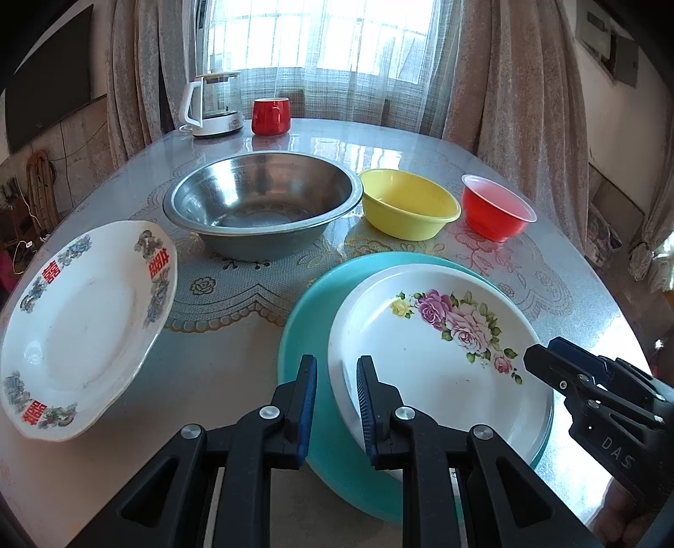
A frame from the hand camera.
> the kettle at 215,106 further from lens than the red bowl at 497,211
yes
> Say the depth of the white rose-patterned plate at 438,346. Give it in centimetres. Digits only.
16.1
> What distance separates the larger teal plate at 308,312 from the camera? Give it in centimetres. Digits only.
16.1
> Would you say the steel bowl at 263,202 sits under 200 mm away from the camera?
no
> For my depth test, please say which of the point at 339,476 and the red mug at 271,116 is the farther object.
red mug at 271,116
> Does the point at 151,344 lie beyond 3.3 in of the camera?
yes
